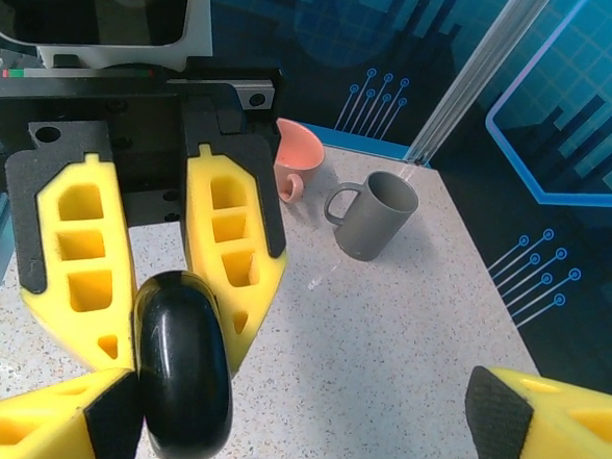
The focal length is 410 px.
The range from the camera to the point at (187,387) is 0.088 meters.
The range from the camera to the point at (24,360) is 0.372 meters.
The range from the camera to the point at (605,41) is 0.595 meters.
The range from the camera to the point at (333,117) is 0.840 meters.
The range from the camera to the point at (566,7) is 0.661 meters.
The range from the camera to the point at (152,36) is 0.124 meters.
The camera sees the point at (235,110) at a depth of 0.131 meters.
